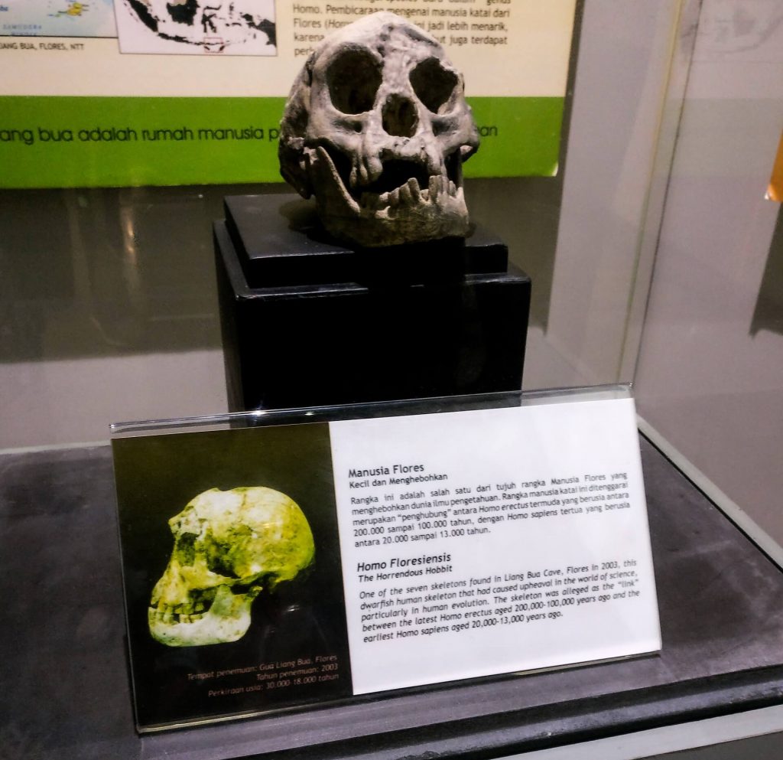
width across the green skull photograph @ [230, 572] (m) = 0.109
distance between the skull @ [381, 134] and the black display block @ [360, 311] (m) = 0.103
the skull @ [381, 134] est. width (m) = 0.128
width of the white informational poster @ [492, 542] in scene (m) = 0.139
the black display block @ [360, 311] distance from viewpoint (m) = 0.686
